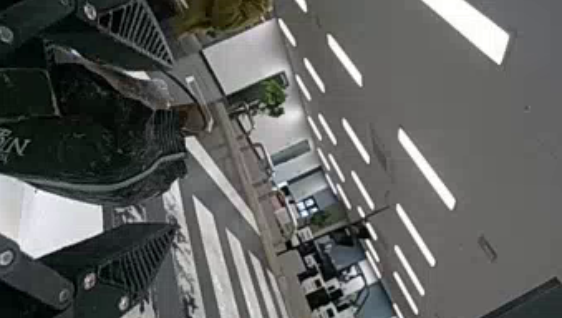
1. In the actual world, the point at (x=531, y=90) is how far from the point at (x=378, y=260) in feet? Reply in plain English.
A straight line from the point at (x=531, y=90) to the point at (x=378, y=260) would be 23.6 feet long.
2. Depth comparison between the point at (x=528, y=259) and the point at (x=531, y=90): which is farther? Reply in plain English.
When the point at (x=528, y=259) and the point at (x=531, y=90) are compared by camera distance, the farther is the point at (x=528, y=259).
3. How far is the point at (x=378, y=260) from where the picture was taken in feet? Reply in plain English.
The range from the camera to the point at (x=378, y=260) is 29.0 feet.
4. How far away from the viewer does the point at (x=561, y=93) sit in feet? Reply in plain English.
The distance between the lens and the point at (x=561, y=93) is 6.9 feet.
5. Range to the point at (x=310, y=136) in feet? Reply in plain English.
The distance from the camera to the point at (x=310, y=136) comes out to 29.0 feet.
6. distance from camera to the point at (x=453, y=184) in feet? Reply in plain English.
The scene depth at the point at (x=453, y=184) is 13.5 feet.
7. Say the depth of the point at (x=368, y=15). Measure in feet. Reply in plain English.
From where the picture was taken, the point at (x=368, y=15) is about 14.3 feet away.
